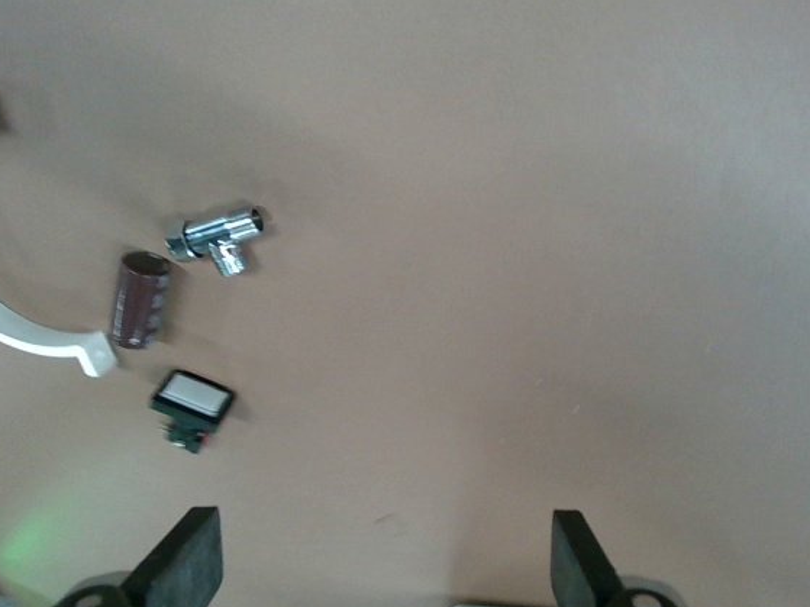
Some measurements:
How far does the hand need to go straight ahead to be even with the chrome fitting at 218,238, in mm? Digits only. 188
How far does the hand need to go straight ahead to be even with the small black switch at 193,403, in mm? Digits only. 228
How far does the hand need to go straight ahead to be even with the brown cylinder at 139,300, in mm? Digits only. 202
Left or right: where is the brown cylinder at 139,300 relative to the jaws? left
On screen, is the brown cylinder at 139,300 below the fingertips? no
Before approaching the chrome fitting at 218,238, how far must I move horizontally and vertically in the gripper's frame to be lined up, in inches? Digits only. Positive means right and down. (-4.5, -4.0)
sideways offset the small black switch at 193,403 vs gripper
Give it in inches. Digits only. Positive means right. -5.9
